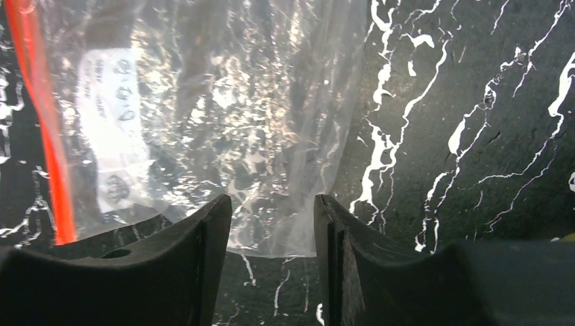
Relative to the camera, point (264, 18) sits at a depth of 21.4 cm.
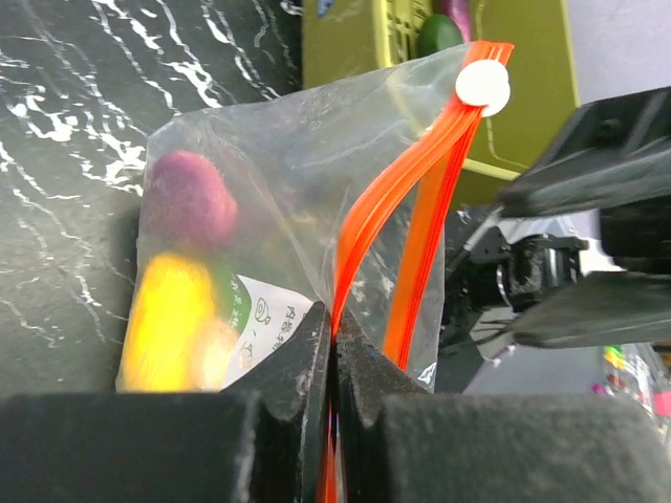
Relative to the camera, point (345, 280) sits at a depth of 11.7 cm.
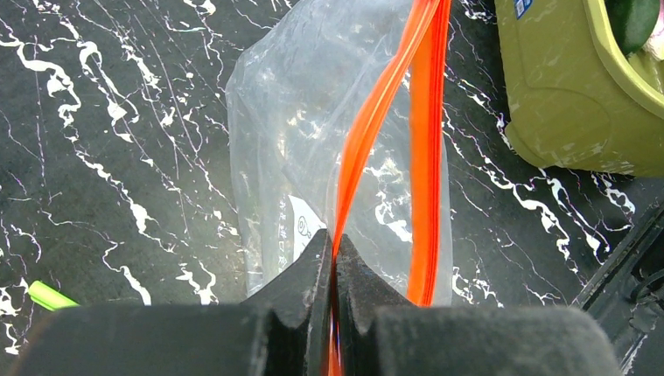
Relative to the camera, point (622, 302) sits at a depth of 41.3 cm.
